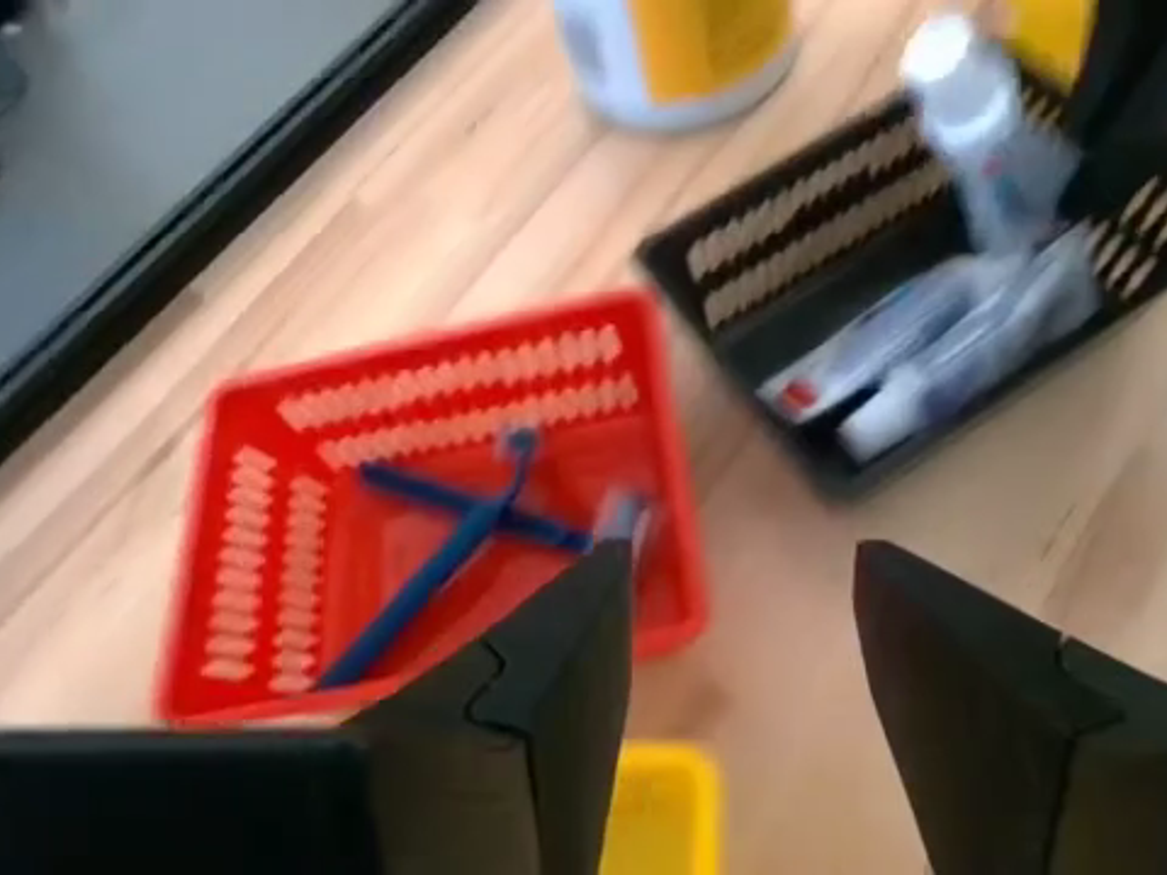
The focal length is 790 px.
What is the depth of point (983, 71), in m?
0.193
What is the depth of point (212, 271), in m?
0.365
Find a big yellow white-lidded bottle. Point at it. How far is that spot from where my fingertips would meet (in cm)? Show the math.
Where the fingertips would meet: at (750, 582), depth ~ 11.0 cm
Big yellow white-lidded bottle: at (679, 59), depth ~ 32.2 cm
Forward = object depth - fingertip depth = 32.2 - 11.0 = 21.2 cm
Right of the fingertips ~ -0.9 cm
Down from the fingertips ~ -17.7 cm
Distance = sqrt(forward**2 + right**2 + down**2) = sqrt(21.2**2 + (-0.9)**2 + (-17.7)**2) = 27.6 cm
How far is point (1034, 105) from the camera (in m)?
0.269
